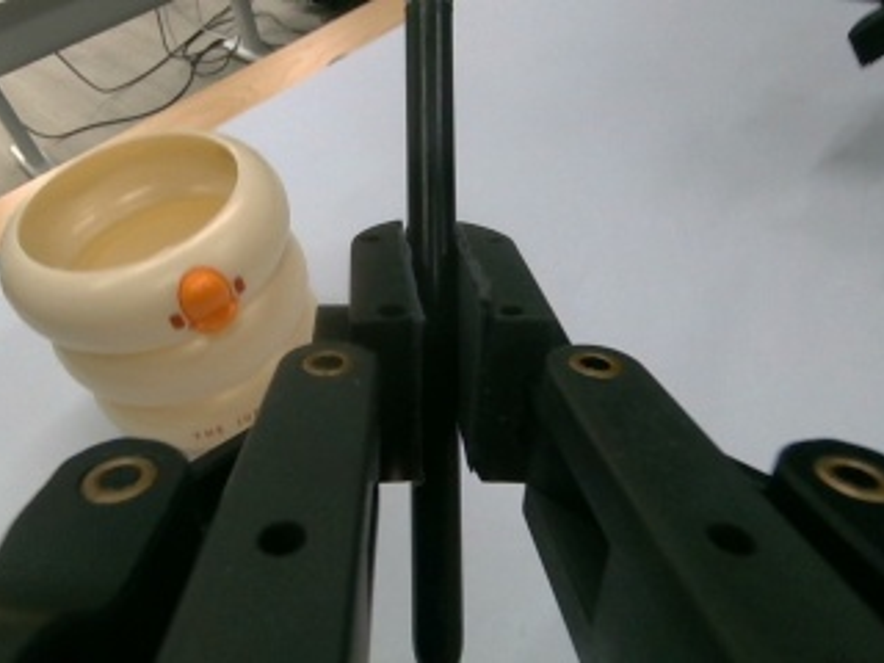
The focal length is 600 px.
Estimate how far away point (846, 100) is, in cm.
36.5
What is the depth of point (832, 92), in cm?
37.2
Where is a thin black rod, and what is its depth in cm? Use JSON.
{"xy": [429, 167], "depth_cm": 10.9}
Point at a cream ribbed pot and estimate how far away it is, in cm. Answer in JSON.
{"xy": [150, 296], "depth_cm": 18.4}
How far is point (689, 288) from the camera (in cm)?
28.3
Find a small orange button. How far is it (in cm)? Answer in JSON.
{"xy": [211, 296], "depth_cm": 18.7}
